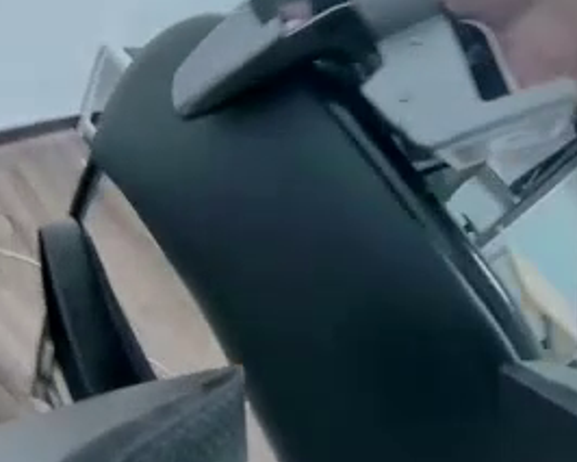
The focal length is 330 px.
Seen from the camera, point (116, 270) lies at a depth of 108.9 cm.
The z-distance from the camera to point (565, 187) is 178.0 cm.
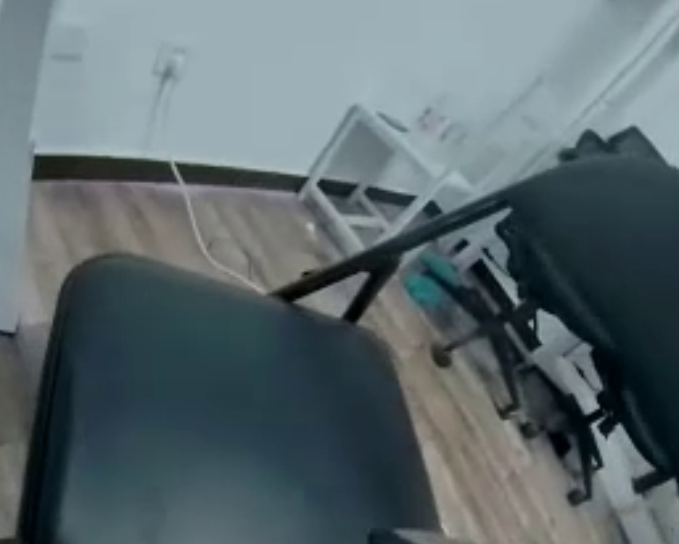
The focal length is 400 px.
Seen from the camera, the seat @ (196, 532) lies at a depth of 20.6 cm.
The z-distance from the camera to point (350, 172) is 172.8 cm.
